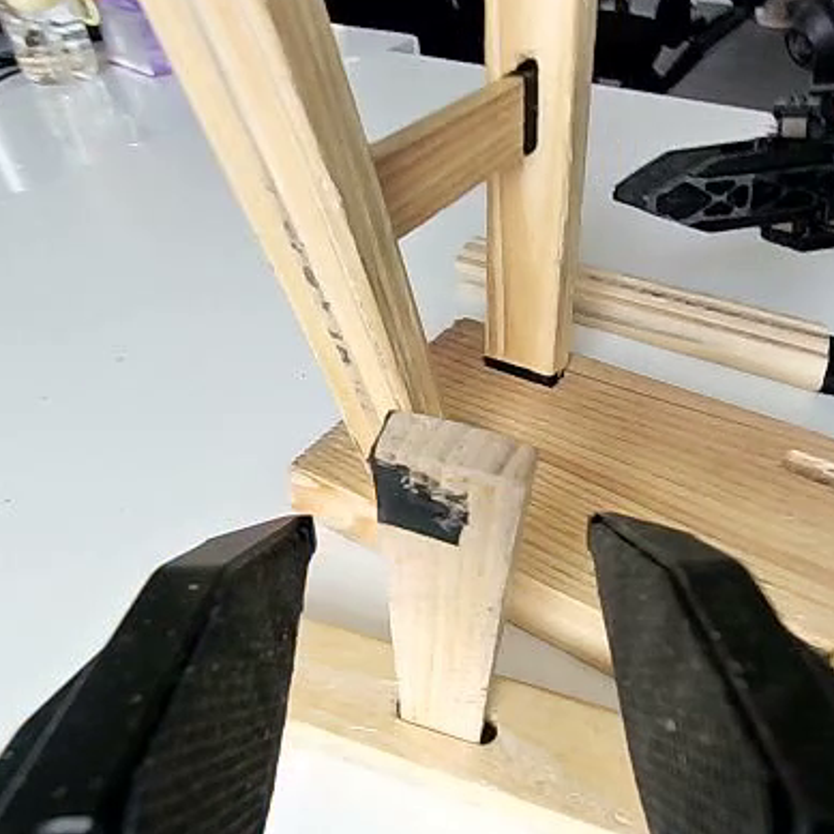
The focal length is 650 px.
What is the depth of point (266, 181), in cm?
15.6
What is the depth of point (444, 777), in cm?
18.9
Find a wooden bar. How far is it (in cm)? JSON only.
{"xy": [232, 3], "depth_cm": 12.5}
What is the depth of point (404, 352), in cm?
19.8
